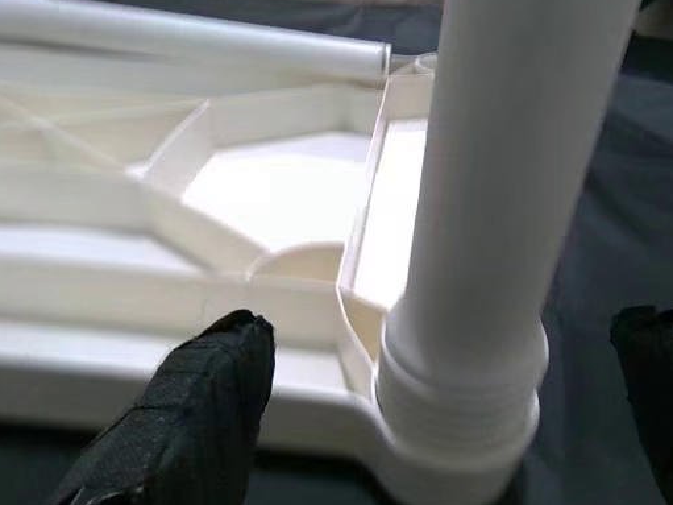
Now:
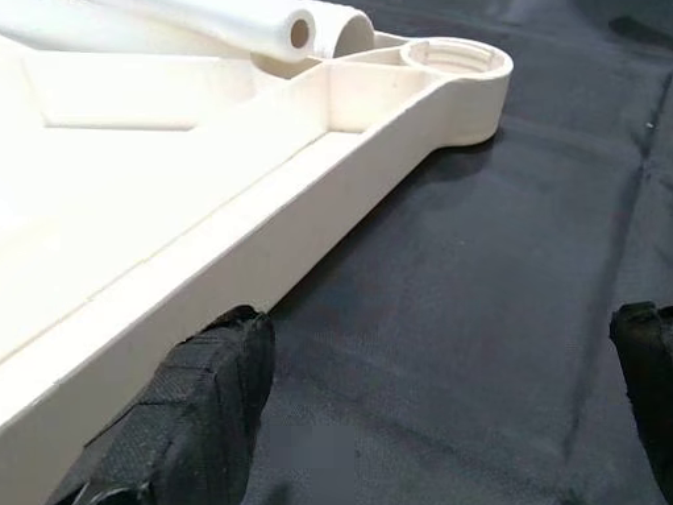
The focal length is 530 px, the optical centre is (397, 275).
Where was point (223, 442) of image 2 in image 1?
on the gripper
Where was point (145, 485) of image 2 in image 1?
on the gripper
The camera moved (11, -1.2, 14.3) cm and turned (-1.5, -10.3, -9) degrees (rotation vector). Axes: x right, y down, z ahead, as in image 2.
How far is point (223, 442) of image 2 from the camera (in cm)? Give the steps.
In image 1: it moves with the camera, so can't triangulate
Depth ≈ 7.7 cm
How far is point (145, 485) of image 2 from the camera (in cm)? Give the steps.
In image 1: it moves with the camera, so can't triangulate
Depth ≈ 5.7 cm
